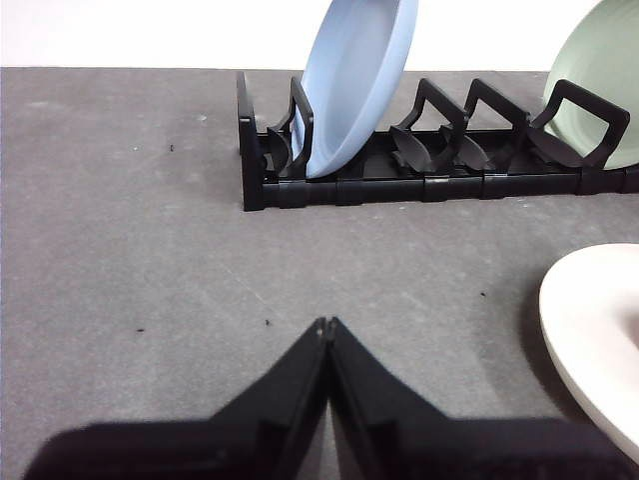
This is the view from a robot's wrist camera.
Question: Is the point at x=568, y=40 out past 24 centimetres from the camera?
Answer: Yep.

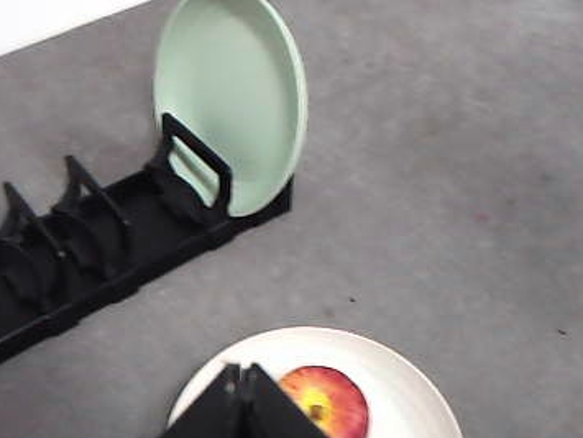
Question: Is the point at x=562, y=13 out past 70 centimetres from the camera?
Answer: Yep.

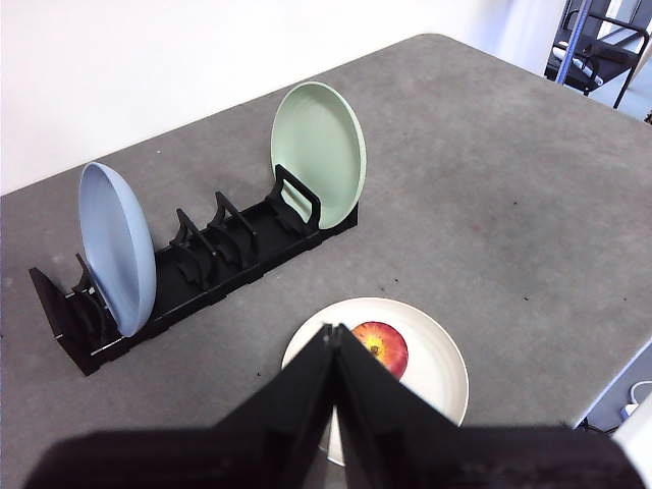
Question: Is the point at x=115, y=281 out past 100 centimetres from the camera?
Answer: Nope.

